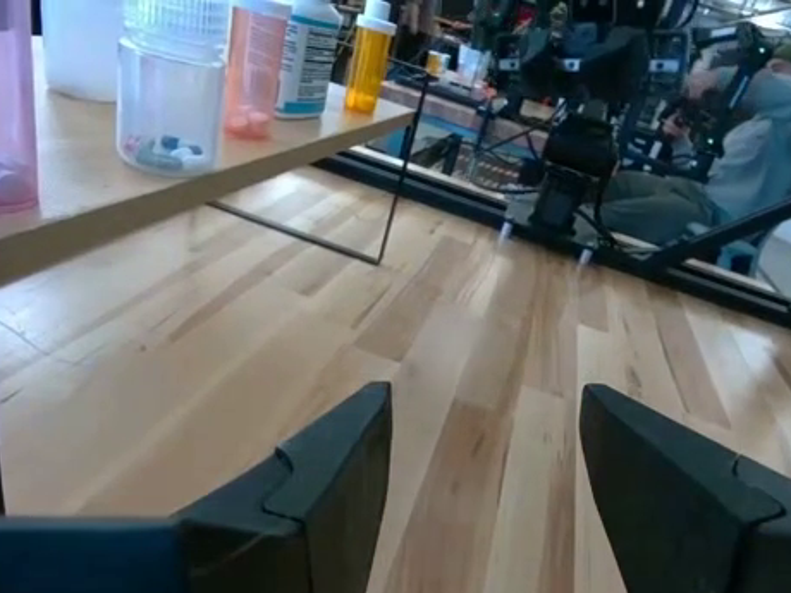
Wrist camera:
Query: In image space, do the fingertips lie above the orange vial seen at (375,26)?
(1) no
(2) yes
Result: 1
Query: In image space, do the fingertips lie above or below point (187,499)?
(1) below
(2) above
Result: 2
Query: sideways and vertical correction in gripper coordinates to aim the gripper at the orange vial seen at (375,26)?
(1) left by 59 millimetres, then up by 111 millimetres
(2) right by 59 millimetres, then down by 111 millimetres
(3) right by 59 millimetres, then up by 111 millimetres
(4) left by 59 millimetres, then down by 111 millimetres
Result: 1
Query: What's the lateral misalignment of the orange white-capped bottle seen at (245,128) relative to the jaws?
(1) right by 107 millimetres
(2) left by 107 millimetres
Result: 2
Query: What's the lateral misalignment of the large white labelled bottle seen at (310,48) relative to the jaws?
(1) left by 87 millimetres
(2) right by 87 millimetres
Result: 1
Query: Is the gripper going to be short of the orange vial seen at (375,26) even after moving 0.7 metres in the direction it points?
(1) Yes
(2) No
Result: 2
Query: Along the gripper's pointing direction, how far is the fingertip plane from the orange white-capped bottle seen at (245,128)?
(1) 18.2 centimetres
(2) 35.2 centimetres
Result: 1
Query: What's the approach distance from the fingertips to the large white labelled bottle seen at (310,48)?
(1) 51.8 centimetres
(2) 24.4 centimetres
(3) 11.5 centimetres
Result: 2
